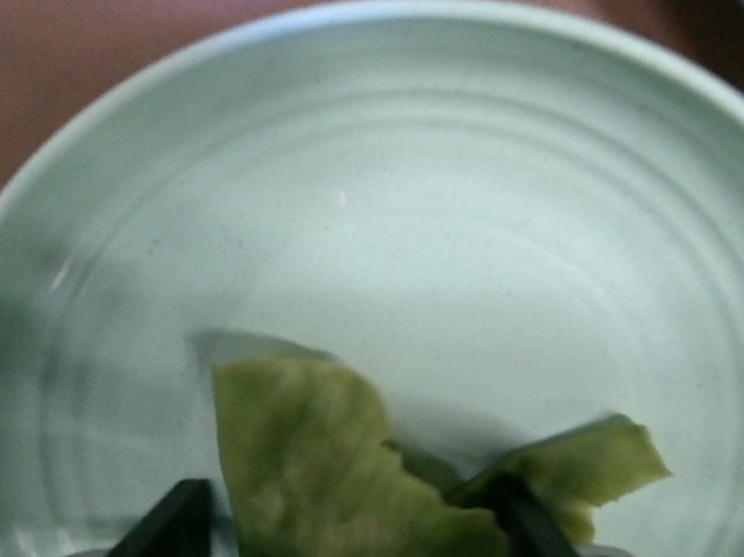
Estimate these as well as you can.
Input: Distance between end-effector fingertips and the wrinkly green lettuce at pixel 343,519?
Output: 3.0 cm.
